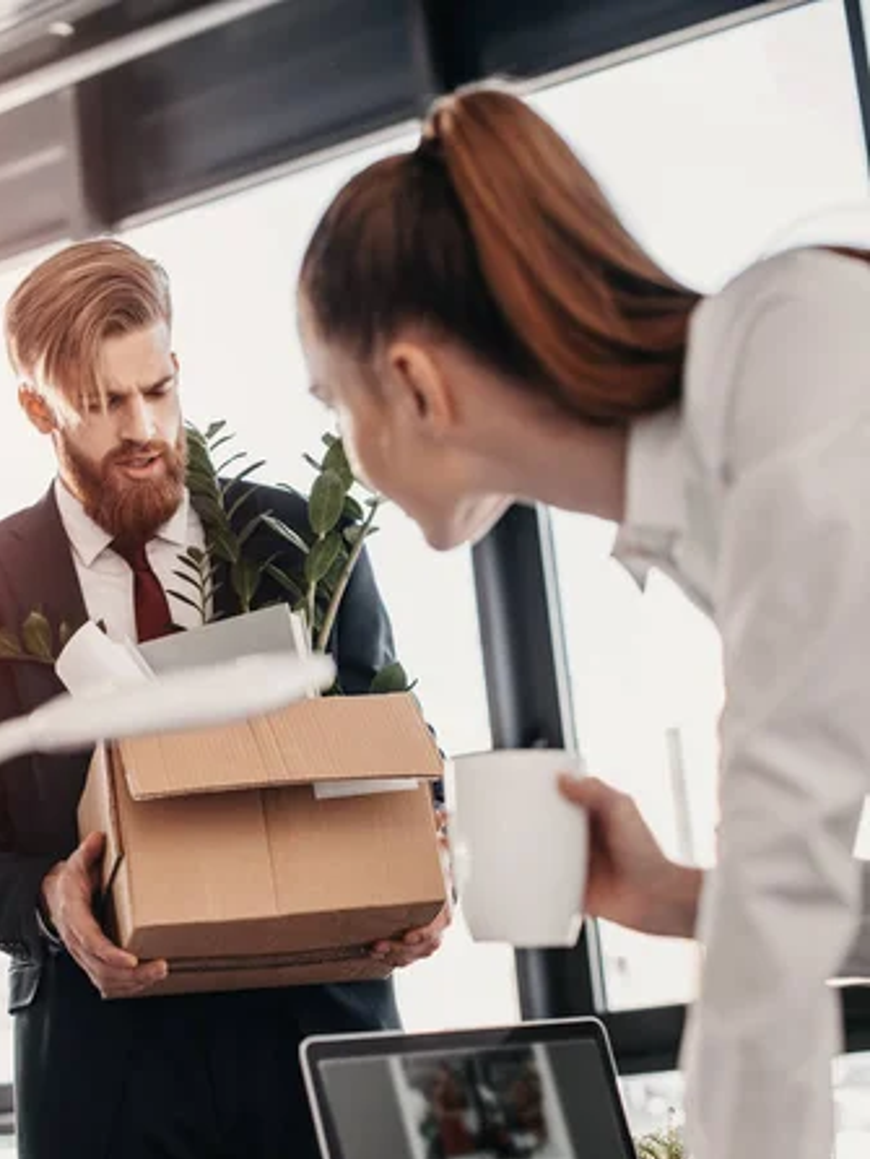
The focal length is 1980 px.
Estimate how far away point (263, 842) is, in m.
1.795
